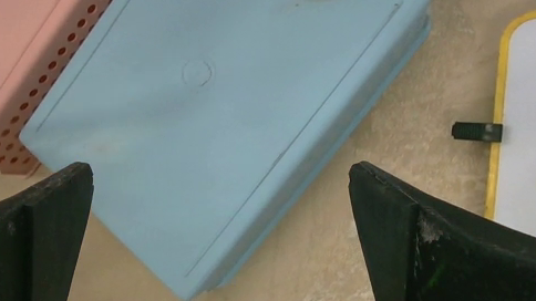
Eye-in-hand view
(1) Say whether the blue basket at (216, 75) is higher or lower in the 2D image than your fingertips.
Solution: higher
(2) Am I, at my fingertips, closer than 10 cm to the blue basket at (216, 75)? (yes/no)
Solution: no
